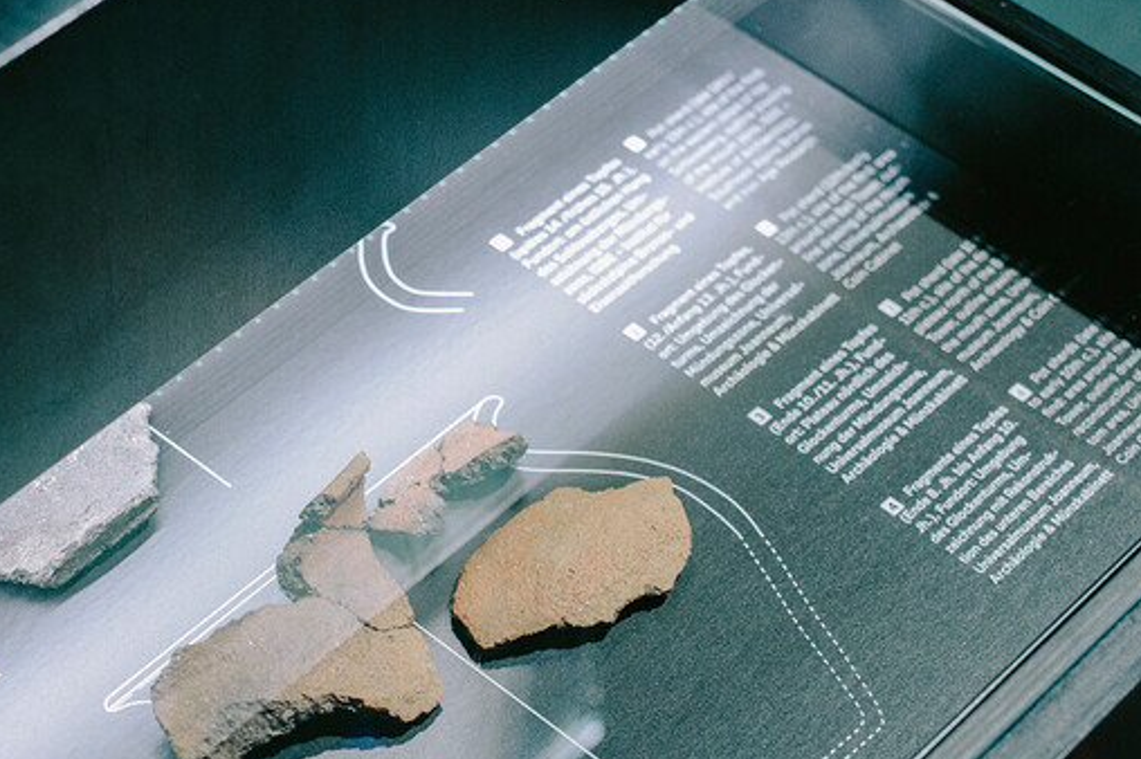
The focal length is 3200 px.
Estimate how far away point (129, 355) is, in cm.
97.4
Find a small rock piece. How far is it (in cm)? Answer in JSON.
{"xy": [290, 683], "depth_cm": 100.9}
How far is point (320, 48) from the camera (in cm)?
97.0
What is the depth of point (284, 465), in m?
1.050
